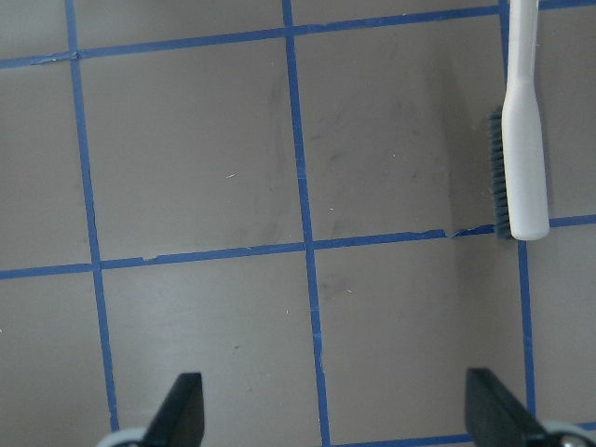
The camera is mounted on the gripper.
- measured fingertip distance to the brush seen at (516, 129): 0.359 m.
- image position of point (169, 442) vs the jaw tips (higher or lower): Lower.
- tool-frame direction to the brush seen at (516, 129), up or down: Up.
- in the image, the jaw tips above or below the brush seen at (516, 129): Below.
